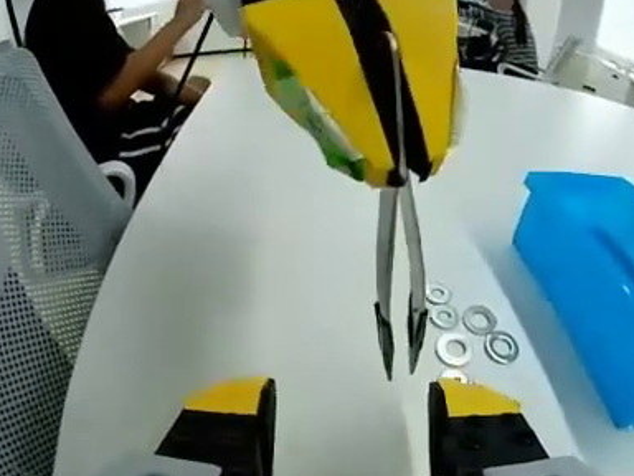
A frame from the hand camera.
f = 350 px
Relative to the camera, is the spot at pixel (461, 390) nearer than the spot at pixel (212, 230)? Yes
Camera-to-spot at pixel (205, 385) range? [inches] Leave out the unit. 5.6
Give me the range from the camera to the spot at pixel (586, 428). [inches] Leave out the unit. 4.4
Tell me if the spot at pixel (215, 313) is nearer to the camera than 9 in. Yes
